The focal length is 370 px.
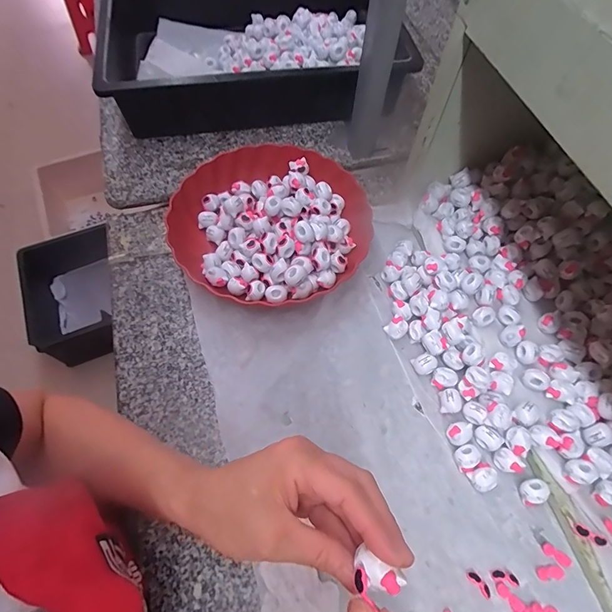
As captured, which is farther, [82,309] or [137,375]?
[82,309]

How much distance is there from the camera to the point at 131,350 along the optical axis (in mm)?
425

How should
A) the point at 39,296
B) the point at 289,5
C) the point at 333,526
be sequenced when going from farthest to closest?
1. the point at 39,296
2. the point at 289,5
3. the point at 333,526

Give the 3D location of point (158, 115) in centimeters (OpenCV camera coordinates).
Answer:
(-21.3, -27.5, 53.5)

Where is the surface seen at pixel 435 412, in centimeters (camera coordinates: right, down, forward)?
(13.9, 11.4, 39.9)

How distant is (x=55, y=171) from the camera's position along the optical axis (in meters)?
1.442

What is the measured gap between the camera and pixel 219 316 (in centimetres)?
44.0

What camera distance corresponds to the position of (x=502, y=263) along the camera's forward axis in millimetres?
455

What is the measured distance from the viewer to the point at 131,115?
52.9 centimetres

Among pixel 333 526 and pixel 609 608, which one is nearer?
pixel 333 526

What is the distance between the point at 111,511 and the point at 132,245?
31.2 centimetres

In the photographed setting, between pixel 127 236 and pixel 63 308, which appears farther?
pixel 63 308

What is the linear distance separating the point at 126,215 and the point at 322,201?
0.273m

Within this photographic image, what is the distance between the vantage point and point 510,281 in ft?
1.437

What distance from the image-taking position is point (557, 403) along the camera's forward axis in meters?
0.385

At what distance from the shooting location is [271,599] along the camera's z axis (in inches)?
12.56

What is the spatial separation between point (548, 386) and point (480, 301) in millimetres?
111

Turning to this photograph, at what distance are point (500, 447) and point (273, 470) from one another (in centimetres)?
27.0

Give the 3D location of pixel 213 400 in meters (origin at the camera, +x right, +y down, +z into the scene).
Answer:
(-0.100, 0.101, 0.400)

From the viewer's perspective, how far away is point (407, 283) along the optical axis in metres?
0.437

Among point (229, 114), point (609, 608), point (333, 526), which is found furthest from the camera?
point (229, 114)

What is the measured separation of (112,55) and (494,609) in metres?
0.862

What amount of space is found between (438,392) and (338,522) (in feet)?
0.718
